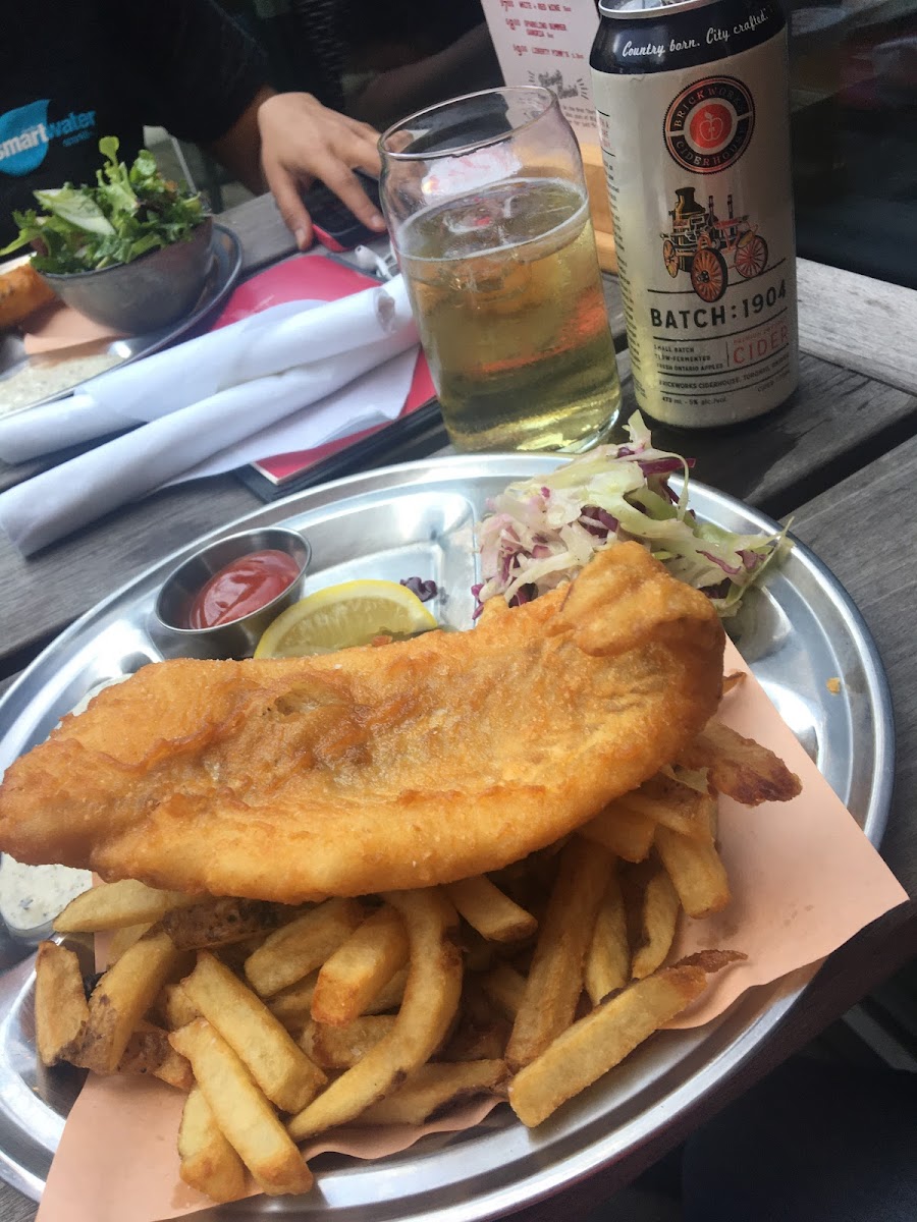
Prompt: The lemon wedge is how far from the camera? (in millimetres) Tell me briefly.
Response: The depth is 523 millimeters.

Prompt: Looking at this photo, what's the depth of the pile of french fries? (in millimetres) Tell me briefly.
Response: The depth is 400 millimeters.

Prompt: Please report the distance between the lens and the surface at x=859, y=12. (in millimetres) Tell me briefly.
Response: That's 588 millimeters.

